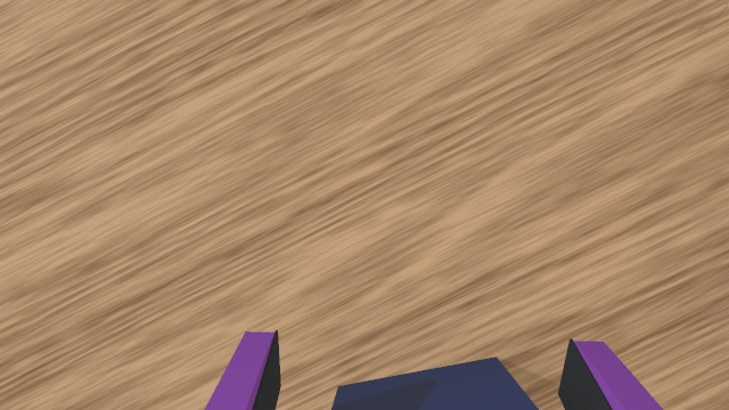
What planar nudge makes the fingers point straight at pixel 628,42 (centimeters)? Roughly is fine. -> right: 6 centimeters, then up: 7 centimeters
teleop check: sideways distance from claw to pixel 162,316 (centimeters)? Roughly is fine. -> left: 8 centimeters
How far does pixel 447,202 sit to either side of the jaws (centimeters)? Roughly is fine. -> right: 1 centimeter
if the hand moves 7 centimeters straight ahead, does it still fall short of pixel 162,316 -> no
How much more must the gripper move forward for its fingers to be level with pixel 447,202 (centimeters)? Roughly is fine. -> about 4 centimeters
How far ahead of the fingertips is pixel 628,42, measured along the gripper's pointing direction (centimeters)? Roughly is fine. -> about 6 centimeters
